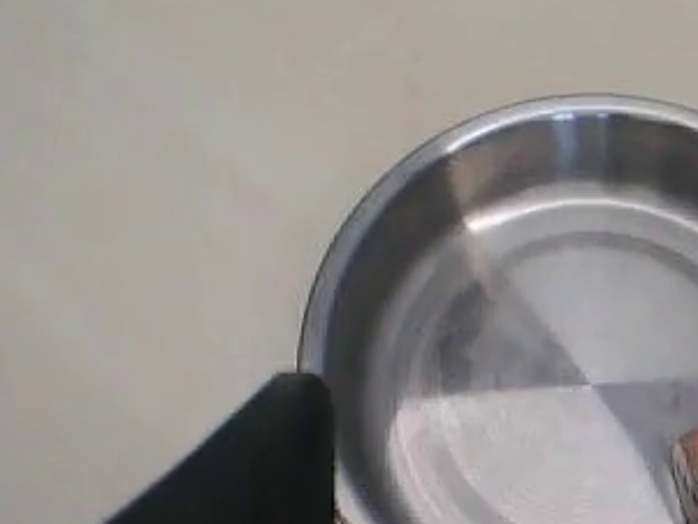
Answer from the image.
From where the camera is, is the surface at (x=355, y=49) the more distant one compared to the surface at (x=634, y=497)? Yes.
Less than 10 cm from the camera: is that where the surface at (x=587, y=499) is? No.
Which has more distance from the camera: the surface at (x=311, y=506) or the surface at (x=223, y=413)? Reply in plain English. The surface at (x=223, y=413), by depth.
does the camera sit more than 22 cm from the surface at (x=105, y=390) Yes.
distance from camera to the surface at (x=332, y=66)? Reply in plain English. 46 cm, roughly.
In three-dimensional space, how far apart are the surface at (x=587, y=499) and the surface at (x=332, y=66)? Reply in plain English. About 20 cm apart.
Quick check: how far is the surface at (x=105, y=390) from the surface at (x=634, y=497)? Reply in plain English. I'd say 18 cm.
